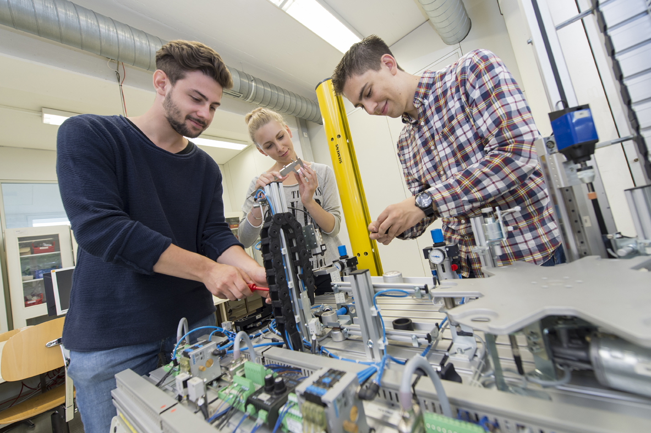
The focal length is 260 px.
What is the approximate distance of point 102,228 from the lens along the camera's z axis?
826 millimetres

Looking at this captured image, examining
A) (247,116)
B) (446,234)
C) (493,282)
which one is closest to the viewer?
(493,282)

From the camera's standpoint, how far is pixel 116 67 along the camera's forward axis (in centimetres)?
257

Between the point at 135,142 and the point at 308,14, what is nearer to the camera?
the point at 135,142

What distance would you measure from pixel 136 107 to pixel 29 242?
206 centimetres

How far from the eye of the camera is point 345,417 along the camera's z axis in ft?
1.45

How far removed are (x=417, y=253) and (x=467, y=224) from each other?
7.17 feet

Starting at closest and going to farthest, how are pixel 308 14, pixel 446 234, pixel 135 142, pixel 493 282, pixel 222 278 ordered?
pixel 493 282
pixel 222 278
pixel 135 142
pixel 446 234
pixel 308 14

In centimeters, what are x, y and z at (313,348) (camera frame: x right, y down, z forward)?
(-3, 40, 79)

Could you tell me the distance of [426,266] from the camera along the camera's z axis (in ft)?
10.4

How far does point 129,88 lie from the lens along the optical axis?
2.65 m

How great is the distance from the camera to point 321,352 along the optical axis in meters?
0.79

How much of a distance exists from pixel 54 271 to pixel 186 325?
3.08 metres

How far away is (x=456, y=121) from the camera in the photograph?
114 centimetres

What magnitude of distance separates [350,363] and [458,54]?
11.0ft

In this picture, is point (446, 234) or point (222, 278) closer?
point (222, 278)

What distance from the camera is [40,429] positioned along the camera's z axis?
252cm

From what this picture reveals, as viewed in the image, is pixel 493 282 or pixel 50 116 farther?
pixel 50 116

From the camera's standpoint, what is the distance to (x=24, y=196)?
11.4 feet

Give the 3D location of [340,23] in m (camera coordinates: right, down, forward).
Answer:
(0.15, -1.95, 2.67)

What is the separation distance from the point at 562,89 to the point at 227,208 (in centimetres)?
541

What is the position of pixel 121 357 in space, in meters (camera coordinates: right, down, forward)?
(-0.72, 0.50, 0.94)

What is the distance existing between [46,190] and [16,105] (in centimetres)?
139
